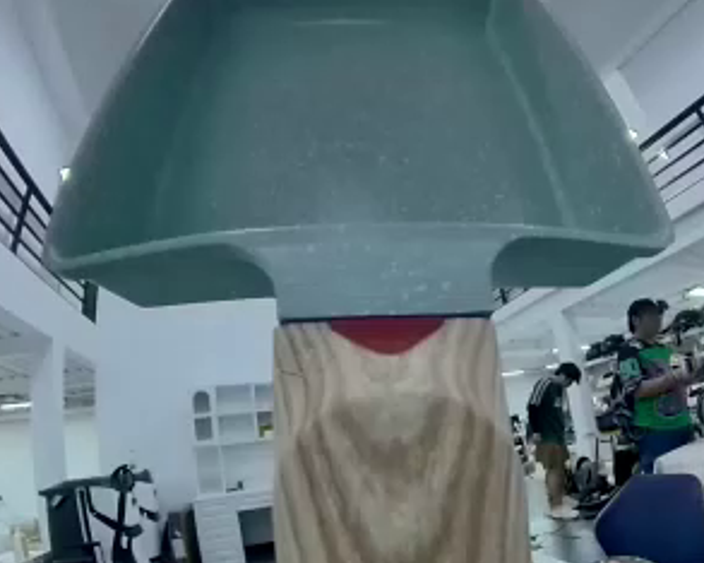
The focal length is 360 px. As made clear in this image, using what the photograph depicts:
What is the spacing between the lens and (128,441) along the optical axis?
3382 millimetres

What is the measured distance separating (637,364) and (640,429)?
43.4 centimetres

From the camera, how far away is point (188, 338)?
4066 millimetres

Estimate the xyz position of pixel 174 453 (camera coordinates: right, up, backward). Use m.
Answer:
(-1.953, -1.736, -3.444)

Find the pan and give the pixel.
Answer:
(349, 104)

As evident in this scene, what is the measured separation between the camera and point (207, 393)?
3.763 metres

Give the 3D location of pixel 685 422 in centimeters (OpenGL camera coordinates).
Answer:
(214.5, -81.4, -162.2)

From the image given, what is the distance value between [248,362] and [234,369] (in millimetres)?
185

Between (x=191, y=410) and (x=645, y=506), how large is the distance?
399.7 centimetres

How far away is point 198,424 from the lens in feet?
11.906

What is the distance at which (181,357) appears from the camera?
3945 millimetres

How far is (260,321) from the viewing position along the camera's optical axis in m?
4.394

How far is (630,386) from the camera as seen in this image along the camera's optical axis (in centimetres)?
185.3

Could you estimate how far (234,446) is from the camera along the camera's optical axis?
3.656 m

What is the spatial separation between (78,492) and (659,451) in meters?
4.163

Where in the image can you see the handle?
(404, 561)
